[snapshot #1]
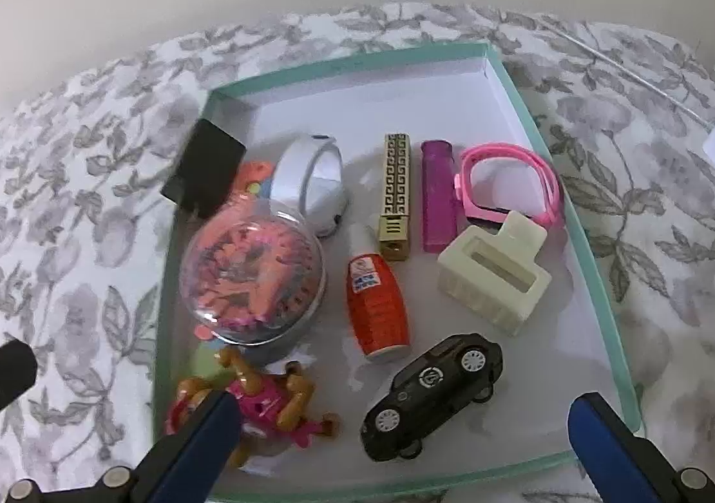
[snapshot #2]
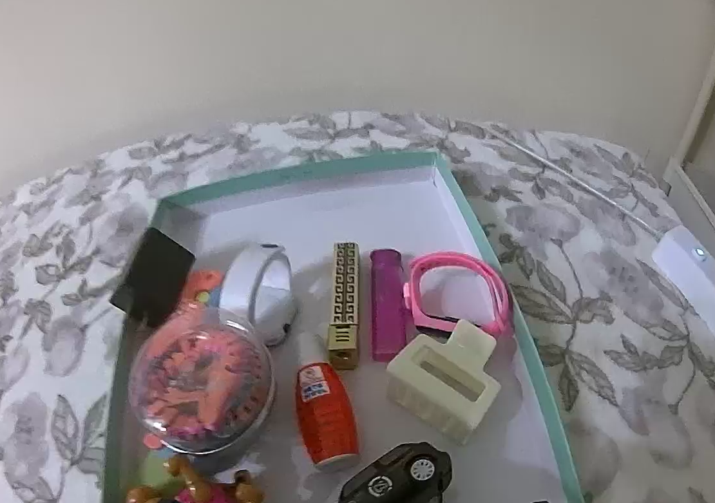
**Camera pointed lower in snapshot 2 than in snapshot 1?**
No

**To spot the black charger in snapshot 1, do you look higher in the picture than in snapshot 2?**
Yes

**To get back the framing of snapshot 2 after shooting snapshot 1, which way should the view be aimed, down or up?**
Up

